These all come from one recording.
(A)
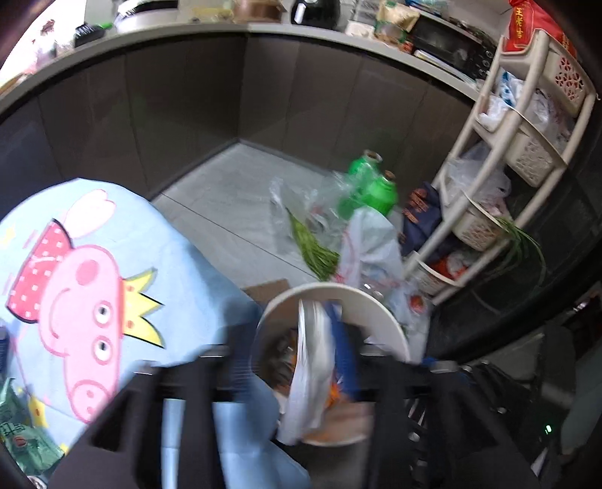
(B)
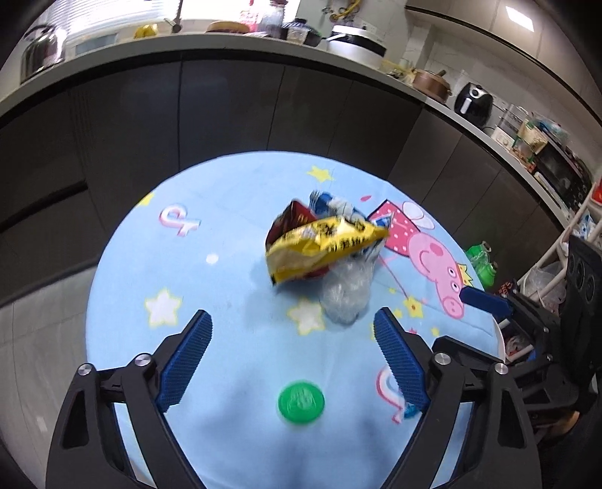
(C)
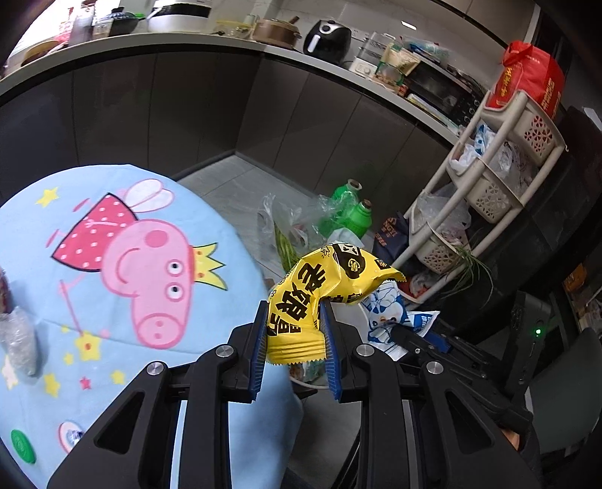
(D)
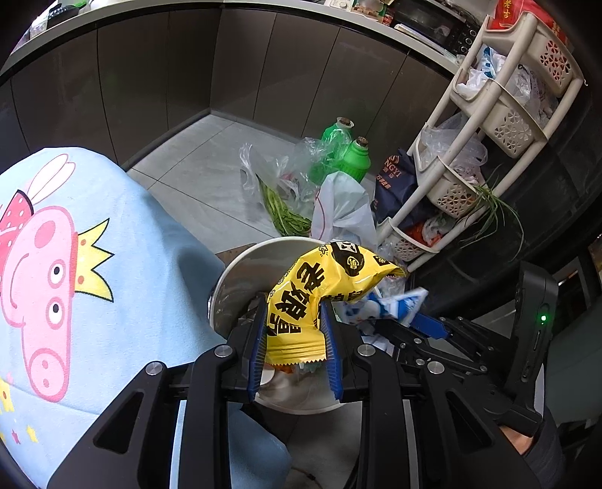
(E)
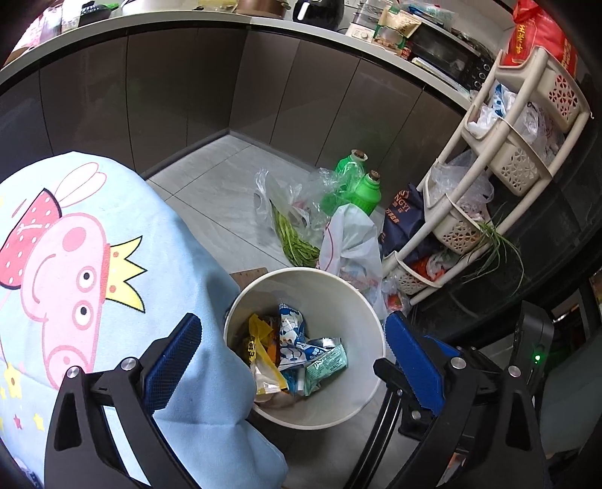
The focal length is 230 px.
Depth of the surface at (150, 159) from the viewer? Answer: about 85.8 cm
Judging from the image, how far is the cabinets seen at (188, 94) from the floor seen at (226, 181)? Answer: about 48.5 cm
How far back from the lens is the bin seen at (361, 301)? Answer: about 29.1 cm
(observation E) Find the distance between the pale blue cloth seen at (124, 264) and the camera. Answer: about 13.5 cm
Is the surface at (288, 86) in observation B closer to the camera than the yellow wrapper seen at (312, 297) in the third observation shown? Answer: no
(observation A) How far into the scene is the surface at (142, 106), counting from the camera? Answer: about 60.0 cm
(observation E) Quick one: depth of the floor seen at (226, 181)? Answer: about 104.4 cm
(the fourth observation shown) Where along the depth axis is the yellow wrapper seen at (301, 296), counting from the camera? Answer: about 12.5 cm
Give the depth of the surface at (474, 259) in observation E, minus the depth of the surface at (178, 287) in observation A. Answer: 41.7 cm
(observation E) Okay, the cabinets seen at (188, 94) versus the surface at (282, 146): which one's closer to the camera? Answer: the cabinets seen at (188, 94)
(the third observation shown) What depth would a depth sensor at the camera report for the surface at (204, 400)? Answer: about 5.1 cm
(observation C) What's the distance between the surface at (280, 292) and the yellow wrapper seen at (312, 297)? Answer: about 1.8 cm
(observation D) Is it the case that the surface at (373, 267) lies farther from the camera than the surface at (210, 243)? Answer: no
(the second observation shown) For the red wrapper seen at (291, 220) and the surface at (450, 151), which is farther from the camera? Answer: the surface at (450, 151)
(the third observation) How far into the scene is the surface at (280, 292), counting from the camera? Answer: about 12.5 cm
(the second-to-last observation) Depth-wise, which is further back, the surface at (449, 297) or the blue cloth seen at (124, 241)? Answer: the surface at (449, 297)
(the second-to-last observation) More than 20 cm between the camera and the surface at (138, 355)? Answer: no
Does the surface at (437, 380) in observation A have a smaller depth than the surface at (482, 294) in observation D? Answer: yes
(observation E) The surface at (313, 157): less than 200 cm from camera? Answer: yes
